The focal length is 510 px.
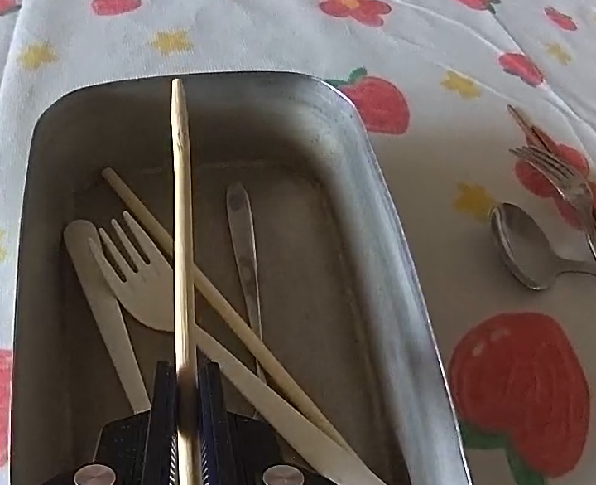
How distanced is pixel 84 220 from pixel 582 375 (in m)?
0.235

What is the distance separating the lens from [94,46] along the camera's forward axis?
10.64 inches

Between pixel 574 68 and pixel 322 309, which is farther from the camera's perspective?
pixel 574 68

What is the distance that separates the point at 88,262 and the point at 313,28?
0.694ft

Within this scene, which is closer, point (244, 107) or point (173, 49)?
point (244, 107)

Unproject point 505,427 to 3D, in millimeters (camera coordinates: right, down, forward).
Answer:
(89, 74, 190)

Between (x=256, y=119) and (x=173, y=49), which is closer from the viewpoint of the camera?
(x=256, y=119)

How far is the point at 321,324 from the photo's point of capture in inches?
7.86

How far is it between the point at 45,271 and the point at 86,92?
0.070 metres

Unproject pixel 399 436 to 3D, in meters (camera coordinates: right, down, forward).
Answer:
(0.039, 0.069, 0.174)

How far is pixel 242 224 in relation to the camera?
0.216 meters

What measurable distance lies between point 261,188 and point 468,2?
10.69 inches

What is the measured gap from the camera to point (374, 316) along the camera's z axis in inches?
7.71

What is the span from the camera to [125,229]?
0.201 metres

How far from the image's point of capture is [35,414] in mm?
125

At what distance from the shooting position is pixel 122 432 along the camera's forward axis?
91 millimetres

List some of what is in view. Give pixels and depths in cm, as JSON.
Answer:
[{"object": "open metal box", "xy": [388, 219], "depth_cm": 16.9}, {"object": "pale wooden chopstick", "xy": [183, 219], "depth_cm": 14.5}, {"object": "white plastic fork", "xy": [136, 269], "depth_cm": 18.8}]

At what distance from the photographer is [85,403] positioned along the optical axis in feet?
0.542
